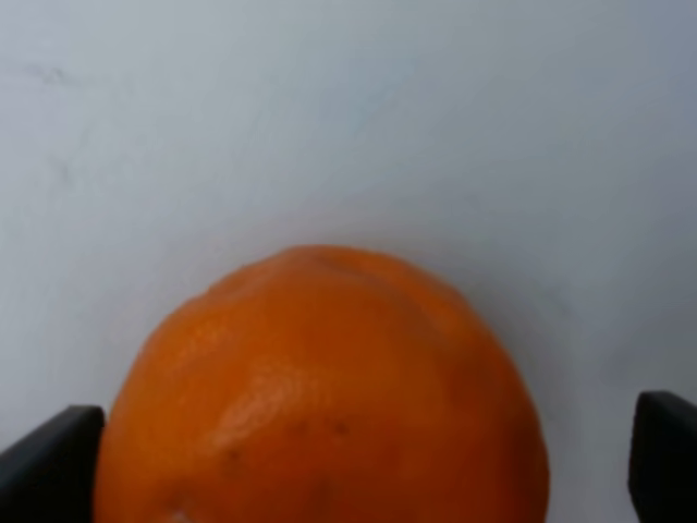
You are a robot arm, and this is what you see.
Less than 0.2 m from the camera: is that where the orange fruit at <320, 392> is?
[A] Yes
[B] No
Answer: [A]
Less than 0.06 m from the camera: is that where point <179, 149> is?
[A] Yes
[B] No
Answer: [B]
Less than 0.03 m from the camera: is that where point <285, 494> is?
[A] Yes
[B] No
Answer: [B]
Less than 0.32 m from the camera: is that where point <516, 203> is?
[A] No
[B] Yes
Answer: [B]
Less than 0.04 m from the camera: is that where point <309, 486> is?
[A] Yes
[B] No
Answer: [B]
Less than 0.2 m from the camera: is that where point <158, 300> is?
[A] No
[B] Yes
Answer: [B]
